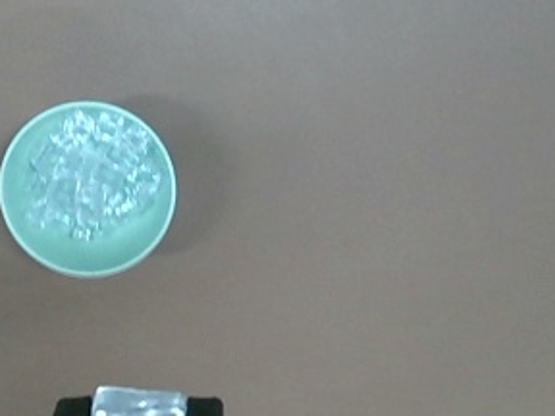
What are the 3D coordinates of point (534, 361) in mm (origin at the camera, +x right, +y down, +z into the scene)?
(221, 132, 686)

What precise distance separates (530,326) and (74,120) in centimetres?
42.6

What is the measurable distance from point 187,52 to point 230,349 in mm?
254

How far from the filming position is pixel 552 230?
0.66m

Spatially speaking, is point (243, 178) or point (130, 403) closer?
point (130, 403)

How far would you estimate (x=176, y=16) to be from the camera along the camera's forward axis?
0.58 m

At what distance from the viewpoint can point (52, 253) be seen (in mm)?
571

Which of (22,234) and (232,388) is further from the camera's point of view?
(232,388)

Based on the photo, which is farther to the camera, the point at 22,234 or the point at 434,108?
the point at 434,108

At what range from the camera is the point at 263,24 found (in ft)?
1.95

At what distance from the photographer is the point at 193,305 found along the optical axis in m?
0.64

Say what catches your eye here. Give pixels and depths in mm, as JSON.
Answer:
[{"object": "green bowl", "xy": [91, 193], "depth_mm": 576}]

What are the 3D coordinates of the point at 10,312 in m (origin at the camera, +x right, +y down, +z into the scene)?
(-0.227, 0.089, 0.617)

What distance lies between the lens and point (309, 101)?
61.2cm

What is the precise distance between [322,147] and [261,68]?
83mm

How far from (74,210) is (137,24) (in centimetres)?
15.7

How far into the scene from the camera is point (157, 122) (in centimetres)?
59.9

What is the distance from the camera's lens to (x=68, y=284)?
0.62 meters
